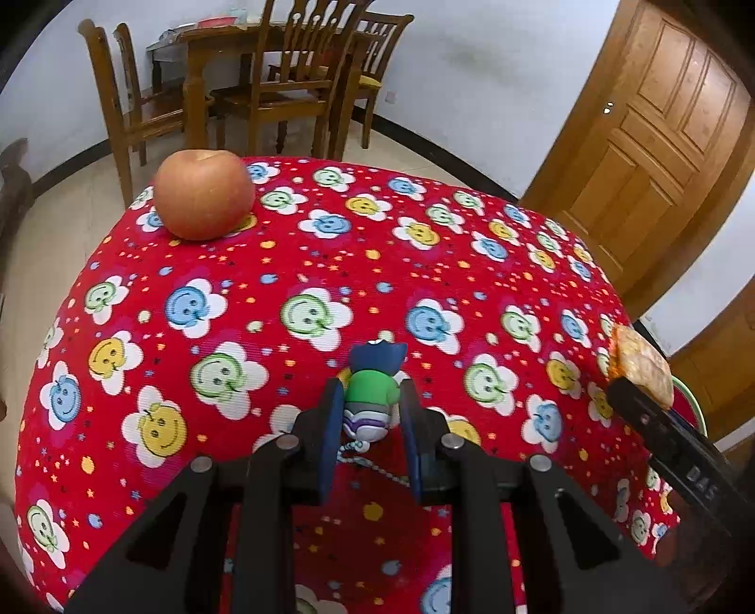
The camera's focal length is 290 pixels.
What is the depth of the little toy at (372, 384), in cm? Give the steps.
Actual size: about 4.2 cm
Edge pixels: (365, 441), (379, 341)
Size in pixels = sqrt((379 - 365)^2 + (441 - 341)^2) = 101 px
Depth = focal length * actual size / size in pixels = 290 * 4.2 / 101 = 12.1 cm
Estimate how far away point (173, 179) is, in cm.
13.8
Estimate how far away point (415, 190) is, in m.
0.272
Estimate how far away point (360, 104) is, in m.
1.787
